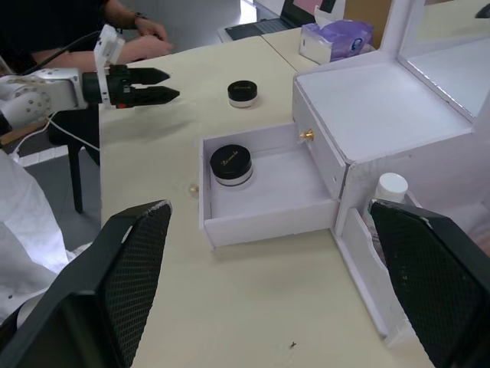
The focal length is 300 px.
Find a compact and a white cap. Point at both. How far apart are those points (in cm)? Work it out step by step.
Compact: at (230, 162), depth ≈ 38.0 cm
White cap: at (392, 188), depth ≈ 23.7 cm
Difference across the image ≈ 13.7 cm
Depth difference = 38.0 - 23.7 = 14.3 cm
Straight-line distance = sqrt(difference across the image^2 + depth difference^2) = sqrt(13.7^2 + 14.3^2) = 19.8 cm
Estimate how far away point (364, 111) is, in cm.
29.4
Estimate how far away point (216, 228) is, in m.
0.314
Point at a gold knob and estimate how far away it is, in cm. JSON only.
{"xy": [308, 134], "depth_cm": 32.3}
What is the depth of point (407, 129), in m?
0.269
